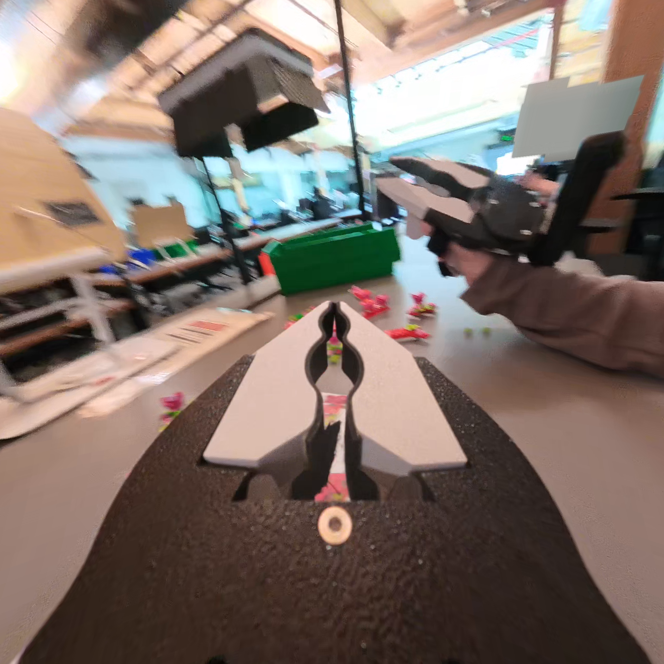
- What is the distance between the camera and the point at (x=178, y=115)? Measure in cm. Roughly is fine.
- Maybe 54 centimetres.
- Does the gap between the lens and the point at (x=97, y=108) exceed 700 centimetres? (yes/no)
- no
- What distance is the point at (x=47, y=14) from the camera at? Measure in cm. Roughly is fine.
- The point at (x=47, y=14) sits about 245 centimetres away.
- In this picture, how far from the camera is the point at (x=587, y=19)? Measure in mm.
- Estimated at 3751 millimetres.
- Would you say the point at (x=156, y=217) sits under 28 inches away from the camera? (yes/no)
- no
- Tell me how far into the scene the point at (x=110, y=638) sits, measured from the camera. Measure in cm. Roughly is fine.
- Close to 4 centimetres.
